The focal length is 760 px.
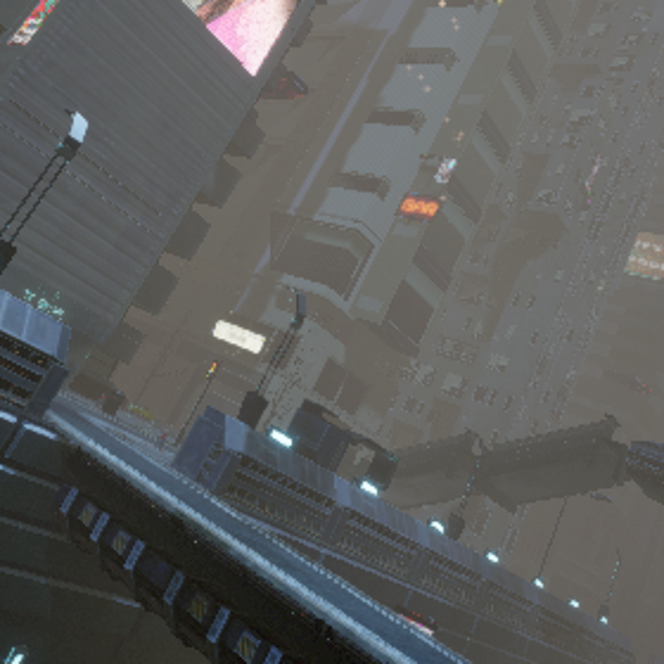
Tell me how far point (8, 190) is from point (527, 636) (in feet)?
101

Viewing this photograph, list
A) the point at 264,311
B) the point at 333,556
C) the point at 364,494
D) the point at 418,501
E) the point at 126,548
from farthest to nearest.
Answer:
the point at 264,311
the point at 418,501
the point at 364,494
the point at 333,556
the point at 126,548

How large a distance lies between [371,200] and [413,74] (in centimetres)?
1165

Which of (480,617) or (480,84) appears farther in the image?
(480,84)

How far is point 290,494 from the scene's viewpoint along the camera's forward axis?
25.0 meters

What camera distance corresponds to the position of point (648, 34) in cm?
7096

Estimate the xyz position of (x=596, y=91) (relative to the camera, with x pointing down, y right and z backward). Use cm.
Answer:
(-2276, 2506, -6798)

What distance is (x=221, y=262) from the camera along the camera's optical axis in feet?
195

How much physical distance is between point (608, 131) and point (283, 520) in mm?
56763

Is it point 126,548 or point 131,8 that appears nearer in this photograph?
point 126,548

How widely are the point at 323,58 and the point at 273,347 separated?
27487mm

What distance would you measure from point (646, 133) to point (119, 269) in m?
61.6

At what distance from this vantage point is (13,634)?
62.0 ft

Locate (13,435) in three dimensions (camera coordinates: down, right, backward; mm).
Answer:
(2053, -6886, -17413)

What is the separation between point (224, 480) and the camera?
22721 millimetres

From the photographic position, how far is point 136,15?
27839mm

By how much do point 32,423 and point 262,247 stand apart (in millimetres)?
40816

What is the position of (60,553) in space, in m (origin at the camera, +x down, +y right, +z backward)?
(4.84, -6.18, -18.93)

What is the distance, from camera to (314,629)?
13160 millimetres

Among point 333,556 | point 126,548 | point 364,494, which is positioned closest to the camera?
point 126,548

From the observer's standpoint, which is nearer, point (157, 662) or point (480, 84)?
point (157, 662)

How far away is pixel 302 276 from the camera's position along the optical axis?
54.9 meters

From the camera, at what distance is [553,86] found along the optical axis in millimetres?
71597
